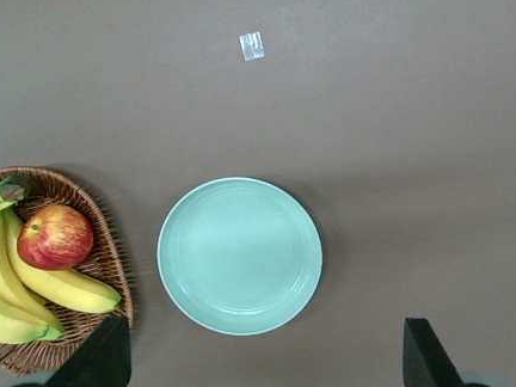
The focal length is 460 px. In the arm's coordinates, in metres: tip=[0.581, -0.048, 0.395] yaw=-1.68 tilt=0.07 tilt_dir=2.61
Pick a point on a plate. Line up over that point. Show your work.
Plate: at (239, 243)
Going straight down, the gripper lands at: (299, 153)
Offset right in the image ≈ -0.076 m
Offset up in the image ≈ -0.111 m
Image right, in the arm's axes = (cos(yaw), sin(yaw)) = (cos(-1.68), sin(-1.68)) = (-0.109, -0.994)
Image up, in the arm's axes = (-sin(yaw), cos(yaw)) = (0.994, -0.109)
Move = offset right × image right + offset up × image up = -0.076 × (-0.109, -0.994) + (-0.111) × (0.994, -0.109) = (-0.102, 0.088) m
Goal = tip + move = (0.581, -0.048) + (-0.102, 0.088) = (0.479, 0.040) m
Distance to move = √((-0.102)² + 0.088²) = 0.135 m
Already lined up (within 0.02 m)? 0.135 ≥ 0.02, so no
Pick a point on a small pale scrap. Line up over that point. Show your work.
Small pale scrap: at (252, 47)
Going straight down, the gripper lands at: (299, 153)
Offset right in the image ≈ -0.053 m
Offset up in the image ≈ 0.127 m
Image right, in the arm's axes = (cos(yaw), sin(yaw)) = (cos(-1.68), sin(-1.68)) = (-0.109, -0.994)
Image up, in the arm's axes = (-sin(yaw), cos(yaw)) = (0.994, -0.109)
Move = offset right × image right + offset up × image up = -0.053 × (-0.109, -0.994) + 0.127 × (0.994, -0.109) = (0.132, 0.039) m
Goal = tip + move = (0.581, -0.048) + (0.132, 0.039) = (0.713, -0.009) m
Distance to move = √(0.132² + 0.039²) = 0.138 m
Already lined up (within 0.02 m)? 0.138 ≥ 0.02, so no
